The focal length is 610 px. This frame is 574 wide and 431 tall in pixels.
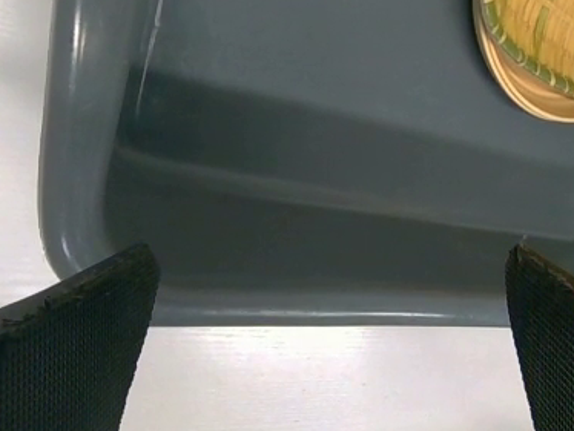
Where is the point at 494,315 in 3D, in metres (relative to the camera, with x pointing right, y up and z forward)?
(0.116, -0.056, 0.329)

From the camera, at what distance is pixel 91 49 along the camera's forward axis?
206 millimetres

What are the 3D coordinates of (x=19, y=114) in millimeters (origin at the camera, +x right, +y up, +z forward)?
(-144, 55, 338)

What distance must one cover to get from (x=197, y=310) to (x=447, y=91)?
0.28 meters

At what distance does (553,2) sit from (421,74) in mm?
118

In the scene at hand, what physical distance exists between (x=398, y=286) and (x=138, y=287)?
19.0 centimetres

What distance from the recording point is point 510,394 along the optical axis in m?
0.58

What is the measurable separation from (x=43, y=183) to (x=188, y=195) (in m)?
0.16

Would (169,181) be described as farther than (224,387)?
No

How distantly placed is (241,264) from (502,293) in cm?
15.3

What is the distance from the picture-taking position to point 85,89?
0.21 m

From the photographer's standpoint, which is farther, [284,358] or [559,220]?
[559,220]

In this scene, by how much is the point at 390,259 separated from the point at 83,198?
0.612 feet

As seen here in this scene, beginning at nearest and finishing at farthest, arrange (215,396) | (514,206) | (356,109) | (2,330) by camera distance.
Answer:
(2,330), (356,109), (215,396), (514,206)

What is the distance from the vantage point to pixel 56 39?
0.20 m

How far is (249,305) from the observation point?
0.861 feet

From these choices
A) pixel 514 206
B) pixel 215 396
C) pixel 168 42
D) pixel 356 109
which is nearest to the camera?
pixel 168 42

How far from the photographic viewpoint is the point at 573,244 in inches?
20.98

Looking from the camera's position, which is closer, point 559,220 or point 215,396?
point 215,396

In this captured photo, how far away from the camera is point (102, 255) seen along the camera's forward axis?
0.763ft

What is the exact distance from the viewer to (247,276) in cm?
27.3

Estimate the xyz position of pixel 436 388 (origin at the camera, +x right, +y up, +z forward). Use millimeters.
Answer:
(134, -155, 536)

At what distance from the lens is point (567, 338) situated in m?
0.10
